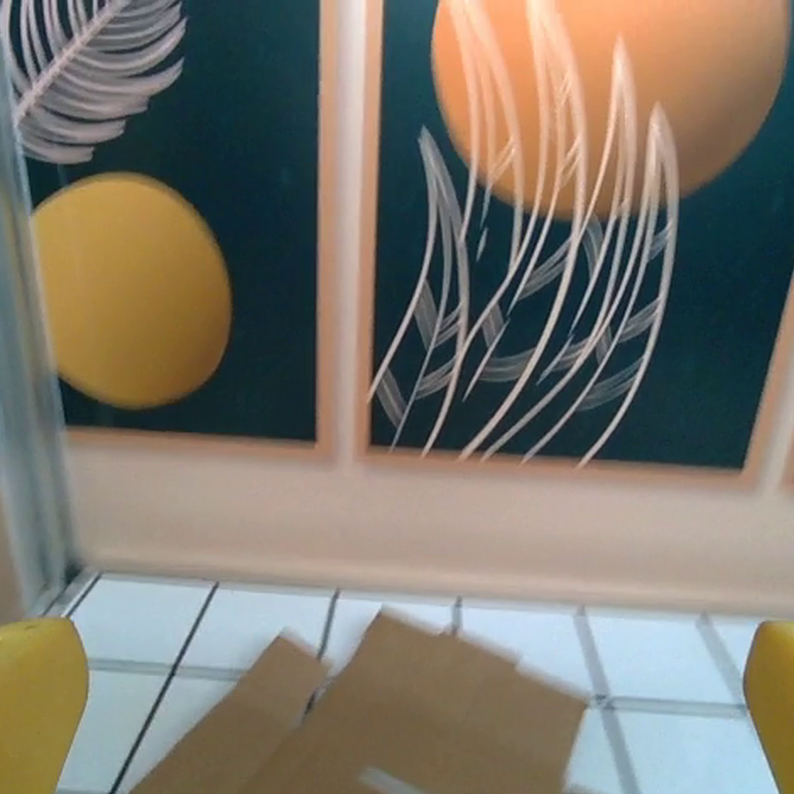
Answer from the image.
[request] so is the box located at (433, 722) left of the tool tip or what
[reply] no
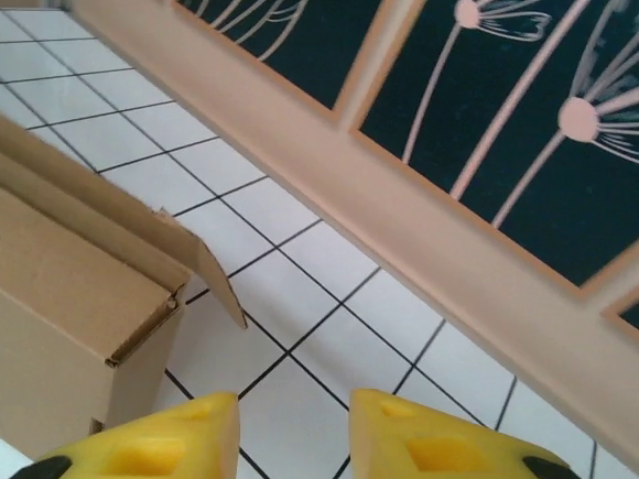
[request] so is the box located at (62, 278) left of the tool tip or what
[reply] yes
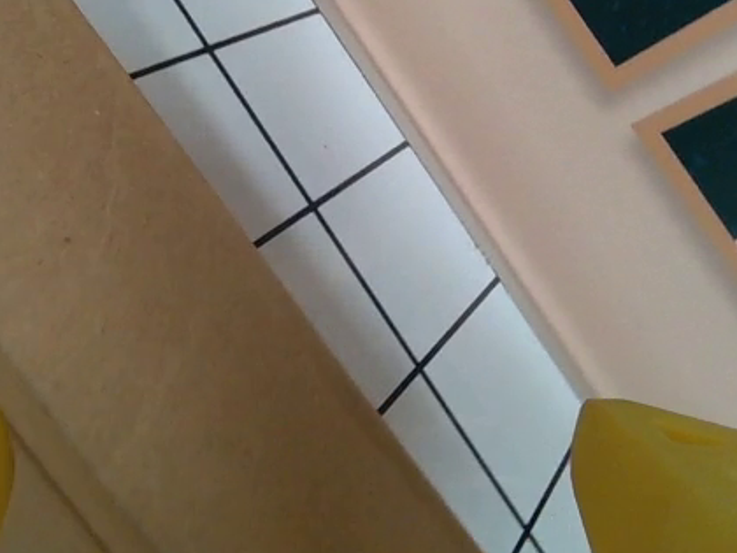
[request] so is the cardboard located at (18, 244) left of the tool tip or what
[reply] yes
